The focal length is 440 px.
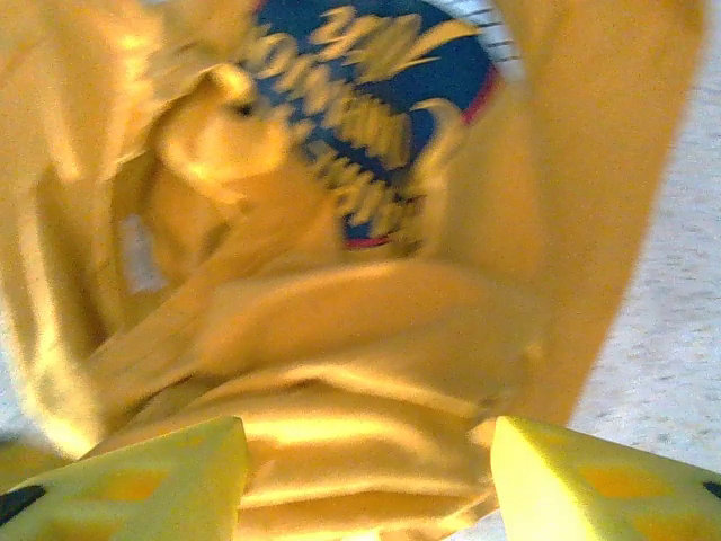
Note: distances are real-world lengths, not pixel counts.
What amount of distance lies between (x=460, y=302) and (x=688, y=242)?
13.2 centimetres

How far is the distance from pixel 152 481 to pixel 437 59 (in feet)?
0.629

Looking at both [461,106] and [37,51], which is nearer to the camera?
[461,106]

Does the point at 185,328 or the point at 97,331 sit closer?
the point at 185,328

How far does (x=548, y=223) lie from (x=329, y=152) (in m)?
0.117

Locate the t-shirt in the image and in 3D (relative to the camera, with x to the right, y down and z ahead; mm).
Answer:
(361,327), at (0, 20, 173)

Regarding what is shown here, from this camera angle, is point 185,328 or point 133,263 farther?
point 133,263

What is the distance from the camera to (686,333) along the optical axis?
212 mm

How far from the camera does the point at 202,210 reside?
23.8 centimetres

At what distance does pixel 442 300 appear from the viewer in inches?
6.82

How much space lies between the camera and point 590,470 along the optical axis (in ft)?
0.229

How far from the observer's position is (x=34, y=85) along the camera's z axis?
0.277 m

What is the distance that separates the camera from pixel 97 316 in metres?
0.248

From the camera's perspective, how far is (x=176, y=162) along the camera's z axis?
0.230m

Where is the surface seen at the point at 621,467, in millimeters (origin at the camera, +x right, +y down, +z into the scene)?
(42, 31, 70)

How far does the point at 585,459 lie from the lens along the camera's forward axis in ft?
0.231

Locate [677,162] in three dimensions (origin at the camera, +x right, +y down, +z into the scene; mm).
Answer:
(159, -57, 220)

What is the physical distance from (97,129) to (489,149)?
222mm
